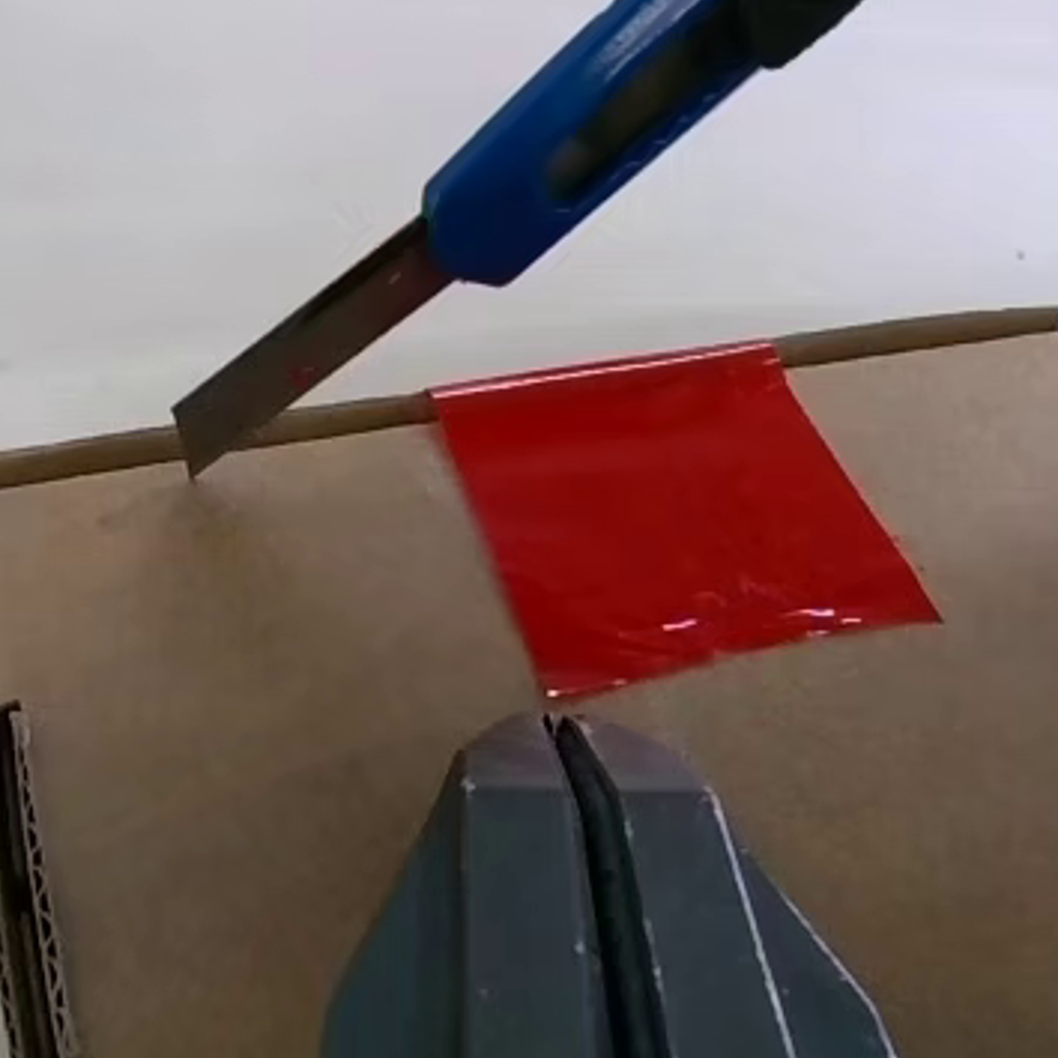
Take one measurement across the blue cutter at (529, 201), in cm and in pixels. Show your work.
Real span ≈ 1.3 cm
Endpoints: (478, 136), (557, 237)
Span in the image = √((557 - 478)² + (237 - 136)²) = 128 px
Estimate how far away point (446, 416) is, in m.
0.146
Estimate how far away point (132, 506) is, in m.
0.131
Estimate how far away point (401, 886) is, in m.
0.071
